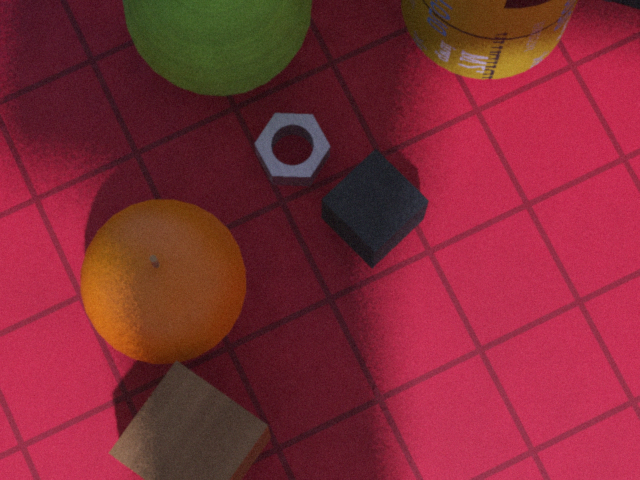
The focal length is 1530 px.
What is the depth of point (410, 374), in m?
0.591
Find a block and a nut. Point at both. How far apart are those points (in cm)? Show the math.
Block: at (374, 208), depth ≈ 57.7 cm
Nut: at (287, 128), depth ≈ 60.4 cm
Gap across the image ≈ 4.6 cm
Depth gap = 60.4 - 57.7 = 2.7 cm
Straight-line distance = √(gap across the image² + depth gap²) = √(4.6² + 2.7²) = 5.3 cm
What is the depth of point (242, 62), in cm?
56.9
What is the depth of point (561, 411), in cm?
58.8
